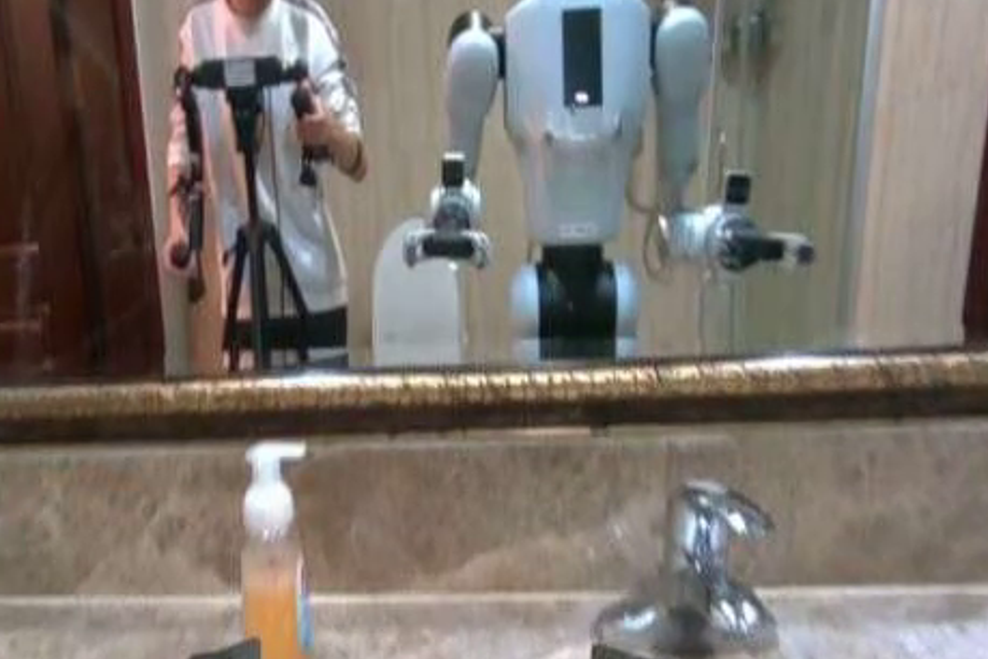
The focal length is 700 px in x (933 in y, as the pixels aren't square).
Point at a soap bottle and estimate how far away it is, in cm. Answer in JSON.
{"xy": [270, 561], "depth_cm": 59.3}
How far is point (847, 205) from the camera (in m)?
2.088
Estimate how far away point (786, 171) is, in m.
2.427
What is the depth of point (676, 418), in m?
0.662
